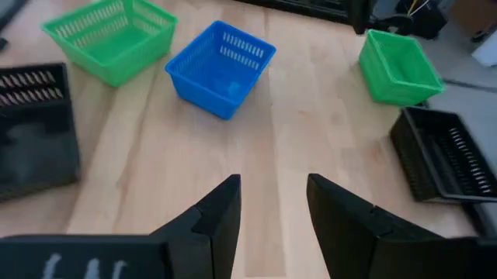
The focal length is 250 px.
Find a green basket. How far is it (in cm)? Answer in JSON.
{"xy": [385, 68], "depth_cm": 44.2}
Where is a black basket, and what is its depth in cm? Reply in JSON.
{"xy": [449, 174], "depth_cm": 40.4}
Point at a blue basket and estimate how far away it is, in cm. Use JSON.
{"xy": [214, 70], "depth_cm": 42.9}
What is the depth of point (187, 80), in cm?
32.9
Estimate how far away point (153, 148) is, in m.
0.32
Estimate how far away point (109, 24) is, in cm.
40.7
